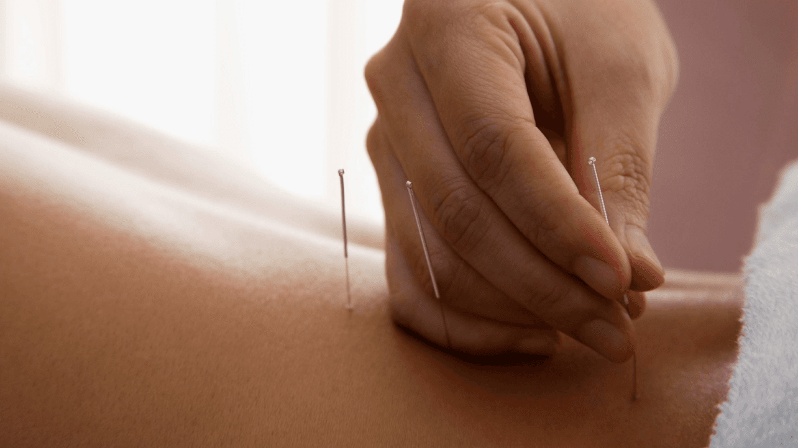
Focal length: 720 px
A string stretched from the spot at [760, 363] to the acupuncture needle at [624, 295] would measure 1.5 in.
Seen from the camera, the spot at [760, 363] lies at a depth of 7.0 in.
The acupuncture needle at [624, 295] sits 8.0 in from the camera.
